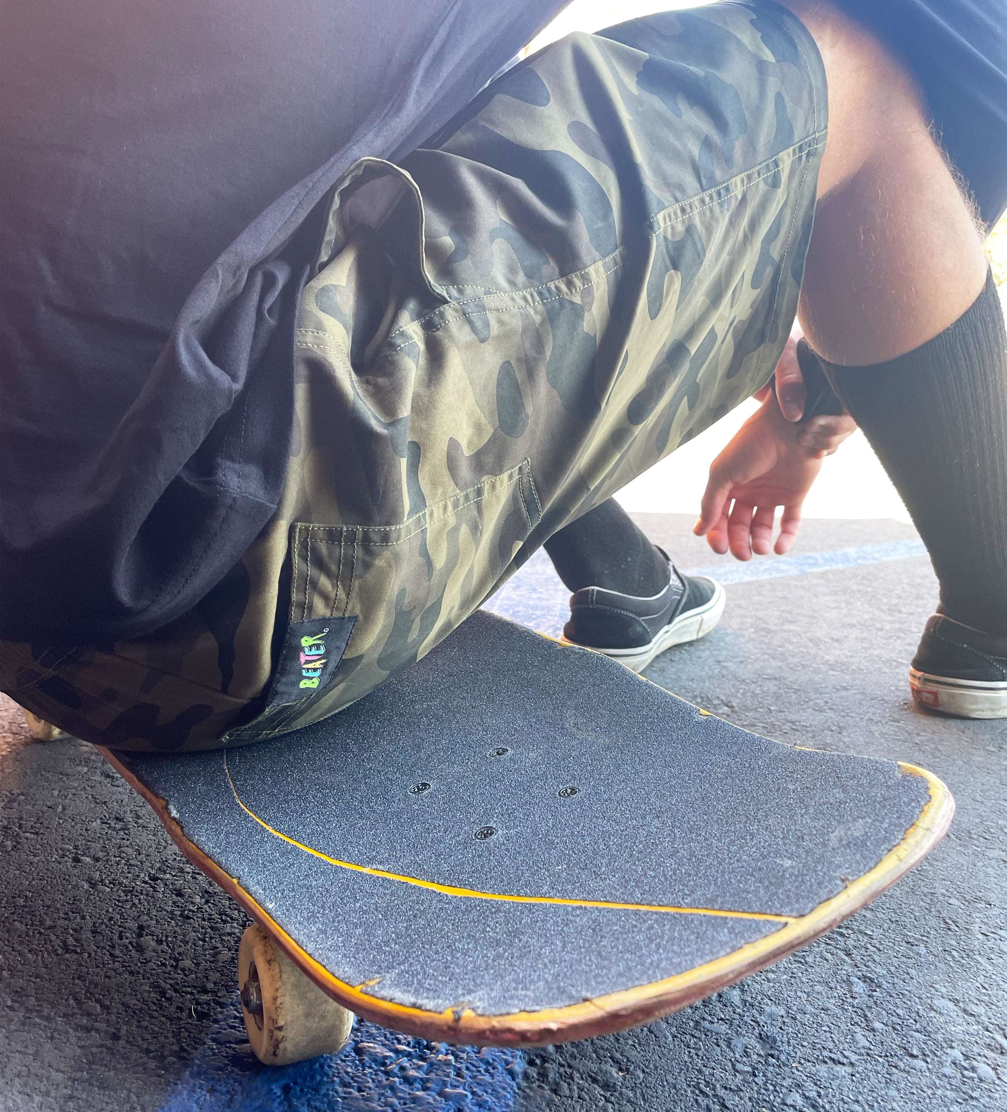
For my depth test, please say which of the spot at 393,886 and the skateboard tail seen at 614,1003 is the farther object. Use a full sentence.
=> In terms of distance to the camera, between the spot at 393,886 and the skateboard tail seen at 614,1003 the larger belongs to the spot at 393,886.
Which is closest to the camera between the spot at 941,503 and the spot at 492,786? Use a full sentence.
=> Of the spot at 941,503 and the spot at 492,786, the lower depth value goes to the spot at 492,786.
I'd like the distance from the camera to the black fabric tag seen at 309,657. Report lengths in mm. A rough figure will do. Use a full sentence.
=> The black fabric tag seen at 309,657 is at a depth of 493 millimeters.
